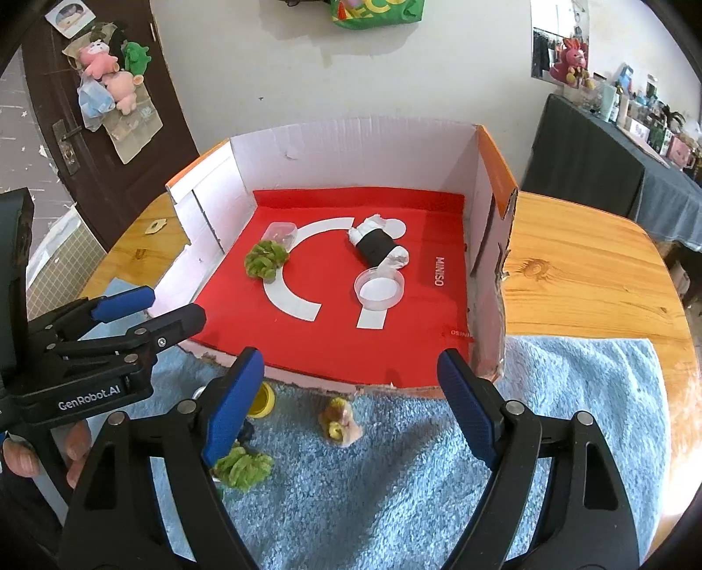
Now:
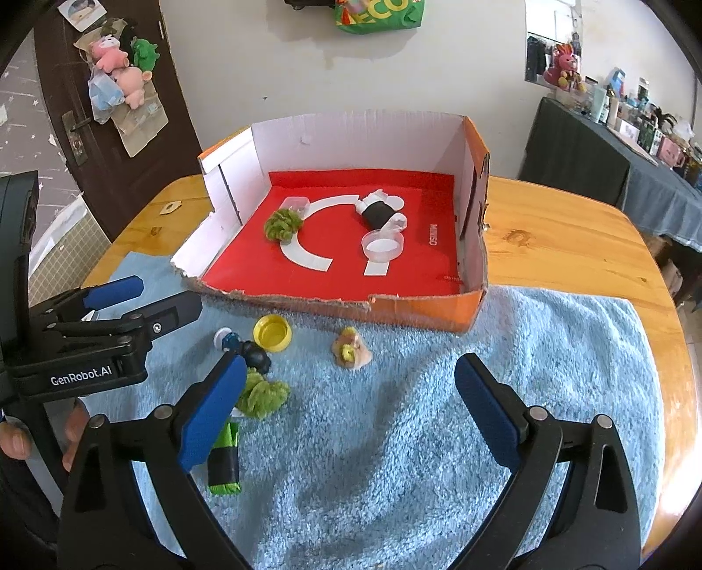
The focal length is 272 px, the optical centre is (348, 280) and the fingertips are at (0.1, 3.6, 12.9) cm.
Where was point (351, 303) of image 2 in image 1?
[335, 391]
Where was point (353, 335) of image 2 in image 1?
[342, 408]
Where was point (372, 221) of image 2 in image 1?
[368, 255]
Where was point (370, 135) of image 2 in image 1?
[367, 147]
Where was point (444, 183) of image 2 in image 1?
[452, 204]
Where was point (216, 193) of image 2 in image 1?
[191, 223]
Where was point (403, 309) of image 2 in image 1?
[399, 392]
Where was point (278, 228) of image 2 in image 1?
[259, 265]
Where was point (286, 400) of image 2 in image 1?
[270, 473]
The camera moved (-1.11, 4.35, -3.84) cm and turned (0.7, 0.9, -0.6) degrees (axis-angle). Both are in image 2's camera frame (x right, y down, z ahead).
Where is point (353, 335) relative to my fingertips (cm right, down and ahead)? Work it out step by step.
In image 1: (342, 408)
Lens distortion: too large to triangulate
Depth by eye ≈ 19.6 cm
Right of the camera = (x - centre x) * depth / focal length = (353 - 348) * 19.6 / 272 = 0.4 cm
Down from the camera = (y - centre y) * depth / focal length = (335 - 280) * 19.6 / 272 = 4.0 cm
Offset = (right, down, depth) - fingertips = (0.4, 4.0, 19.6) - (0.1, 3.6, 12.9) = (0.3, 0.4, 6.7) cm
Would closing now pinch that exact spot? no
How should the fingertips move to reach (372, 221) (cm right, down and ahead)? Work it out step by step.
In image 1: (368, 255)
Lens distortion: small
Without the rotation = (368, 255) rotated by (-0.7, -0.9, 0.6) degrees = (364, 259)
Disparity in y = 259 - 221 = 38 px
Pixels from centre = 259 - 280 = -21 px
Depth = (focal length * move down - pixels from centre * move ahead) / disparity = (272 * 4.35 - (-21) * (-3.84)) / 38 = (1183.2 - 80.64) / 38 = 1102.56 / 38 = 29.0 cm
Right of the camera = (x - centre x) * depth / focal length = (372 - 348) * 29.0 / 272 = 2.6 cm
Down from the camera = (y - centre y) * depth / focal length = (221 - 280) * 29.0 / 272 = -6.3 cm
Offset = (right, down, depth) - fingertips = (2.6, -6.3, 29.0) - (0.1, 3.6, 12.9) = (2.5, -9.9, 16.1) cm
Would closing now pinch that exact spot? no
